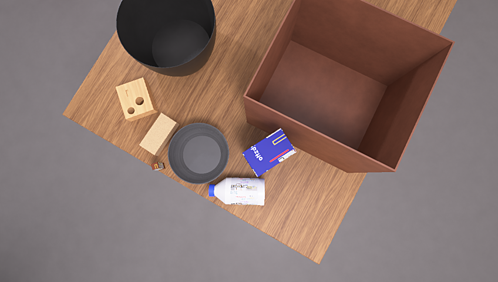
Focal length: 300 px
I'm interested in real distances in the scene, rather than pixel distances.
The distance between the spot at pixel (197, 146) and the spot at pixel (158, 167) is 11.3 cm.
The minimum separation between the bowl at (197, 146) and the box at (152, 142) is 2.6 cm.
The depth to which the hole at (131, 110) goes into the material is 3.2 cm.
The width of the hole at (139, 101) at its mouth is 2.3 cm.
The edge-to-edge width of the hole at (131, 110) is 1.9 cm.
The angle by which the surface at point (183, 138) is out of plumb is 34°.
